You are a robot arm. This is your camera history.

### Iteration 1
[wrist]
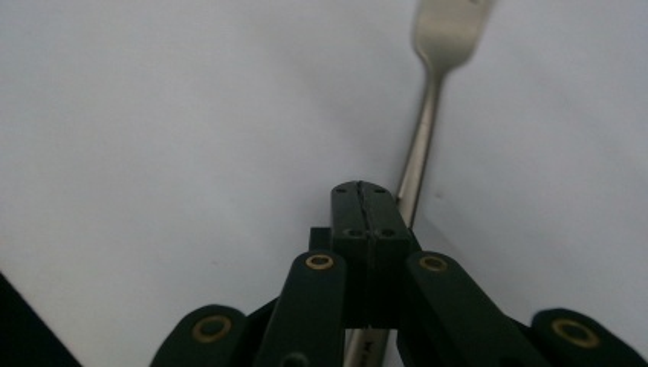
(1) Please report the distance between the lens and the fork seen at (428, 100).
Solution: The depth is 11.5 centimetres.
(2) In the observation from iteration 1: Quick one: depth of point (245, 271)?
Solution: About 10.9 centimetres.

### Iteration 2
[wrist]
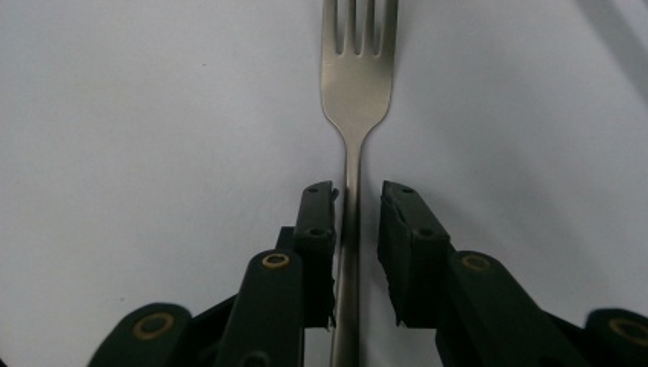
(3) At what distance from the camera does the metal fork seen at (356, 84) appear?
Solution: Somewhere near 11.0 centimetres.
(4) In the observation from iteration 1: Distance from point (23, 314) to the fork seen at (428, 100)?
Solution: ~15.2 centimetres

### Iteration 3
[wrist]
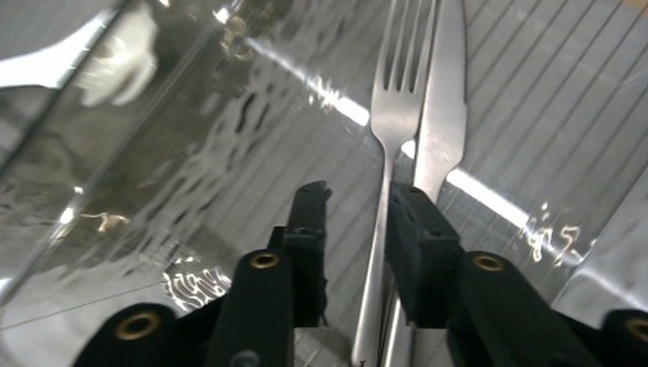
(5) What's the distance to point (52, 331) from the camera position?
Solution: It's 16.3 centimetres away.
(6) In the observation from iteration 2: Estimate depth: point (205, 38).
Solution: Looks like 11.2 centimetres.
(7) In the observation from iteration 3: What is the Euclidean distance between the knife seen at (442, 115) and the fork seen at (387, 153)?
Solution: roughly 3.1 centimetres
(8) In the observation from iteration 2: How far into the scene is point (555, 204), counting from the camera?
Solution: Around 11.0 centimetres.
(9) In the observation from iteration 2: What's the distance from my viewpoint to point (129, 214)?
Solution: Roughly 11.8 centimetres from the viewpoint.
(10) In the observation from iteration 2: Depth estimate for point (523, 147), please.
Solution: Estimated at 10.9 centimetres.
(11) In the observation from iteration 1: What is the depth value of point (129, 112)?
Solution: 11.4 centimetres.
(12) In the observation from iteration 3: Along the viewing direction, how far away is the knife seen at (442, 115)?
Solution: Approximately 15.4 centimetres.
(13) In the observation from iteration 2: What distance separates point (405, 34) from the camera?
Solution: 10.8 centimetres, roughly.
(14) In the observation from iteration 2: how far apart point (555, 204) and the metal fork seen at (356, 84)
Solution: Close to 7.7 centimetres.
